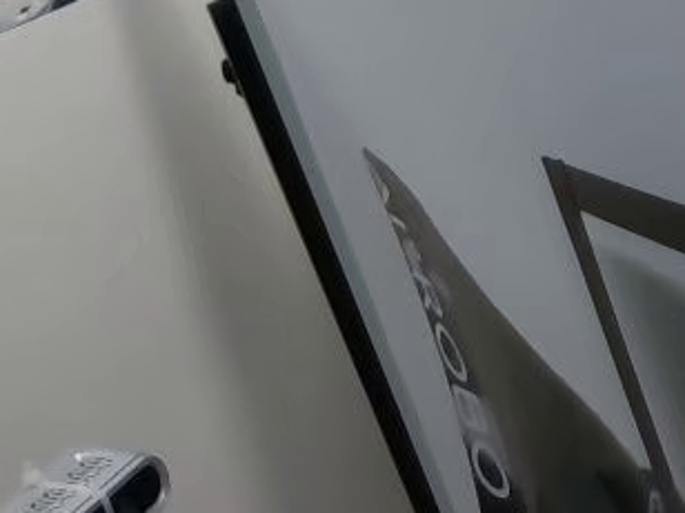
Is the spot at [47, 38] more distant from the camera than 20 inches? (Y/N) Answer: Y
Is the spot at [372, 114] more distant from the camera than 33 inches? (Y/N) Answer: N
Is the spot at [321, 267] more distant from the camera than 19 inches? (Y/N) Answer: Y
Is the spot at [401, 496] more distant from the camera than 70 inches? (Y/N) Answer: N
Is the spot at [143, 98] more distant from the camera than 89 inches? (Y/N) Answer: N
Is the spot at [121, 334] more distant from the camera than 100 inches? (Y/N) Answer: N
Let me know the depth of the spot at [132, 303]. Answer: around 43.3 inches
